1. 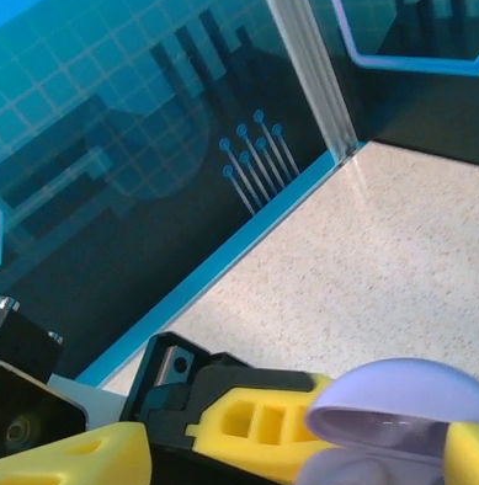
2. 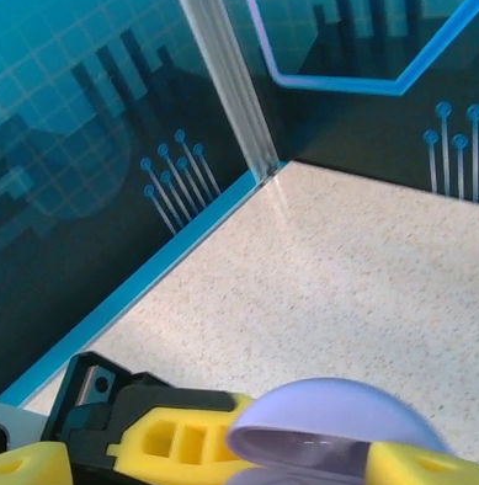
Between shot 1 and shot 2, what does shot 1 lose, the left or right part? right
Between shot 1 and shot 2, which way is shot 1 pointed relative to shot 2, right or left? left
